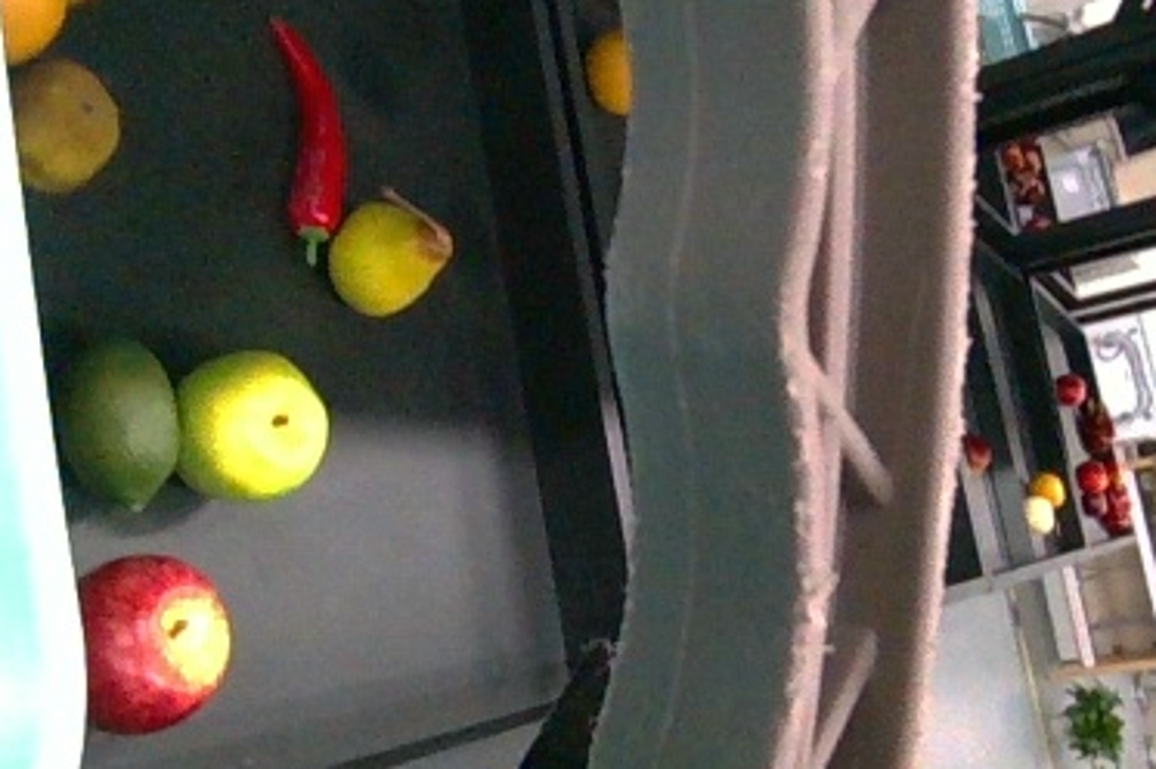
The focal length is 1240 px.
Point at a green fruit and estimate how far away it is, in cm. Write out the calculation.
Location: (125, 423)
Opposite edges: (119, 339), (119, 506)
Size in pixels = 506 - 339 = 167 px
Actual size ≈ 8.0 cm
Depth = focal length · actual size / size in pixels = 1240 · 8.0 / 167 = 59.4 cm
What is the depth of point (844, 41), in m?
0.07
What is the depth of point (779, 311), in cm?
6.4
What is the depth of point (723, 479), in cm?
6.5
